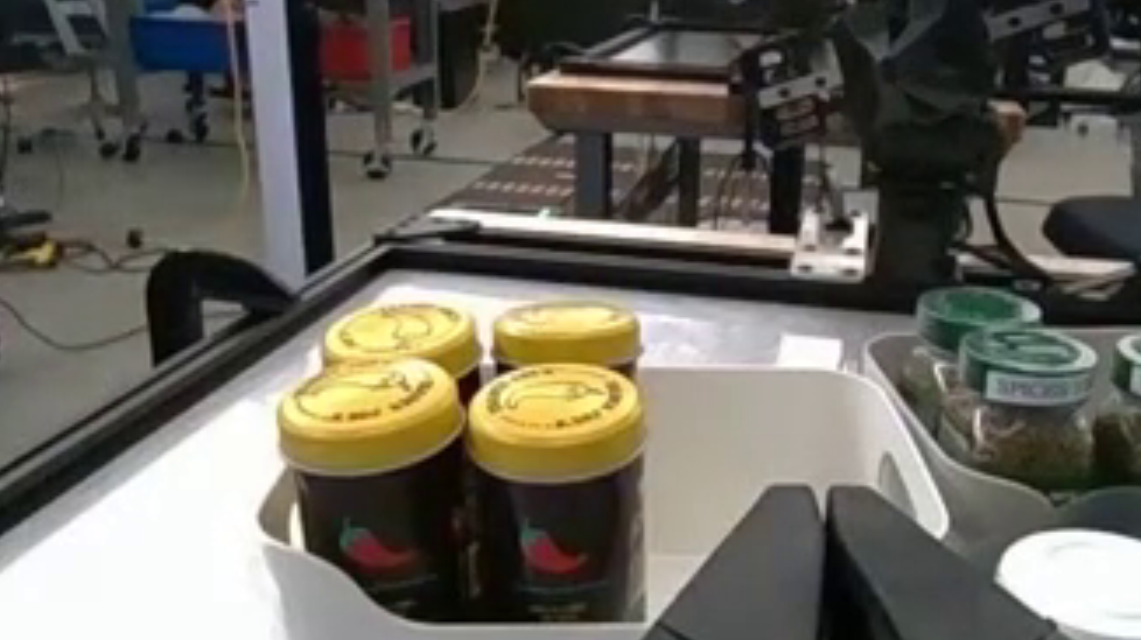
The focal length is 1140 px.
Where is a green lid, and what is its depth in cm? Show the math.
Location: (953, 313)
Edges: (918, 320), (1037, 320)
Size in pixels = 1037 − 918 = 119 px
Actual size ≈ 4.3 cm
Distance from the camera = focal length × actual size / size in pixels = 1140 × 4.3 / 119 = 41.2 cm
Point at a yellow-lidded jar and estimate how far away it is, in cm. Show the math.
Location: (558, 421)
Edges: (558, 365), (558, 620)
Size in pixels = 620 − 365 = 255 px
Actual size ≈ 7.1 cm
Distance from the camera = focal length × actual size / size in pixels = 1140 × 7.1 / 255 = 31.7 cm
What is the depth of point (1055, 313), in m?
0.744
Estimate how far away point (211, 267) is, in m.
0.661
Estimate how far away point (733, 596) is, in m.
0.079
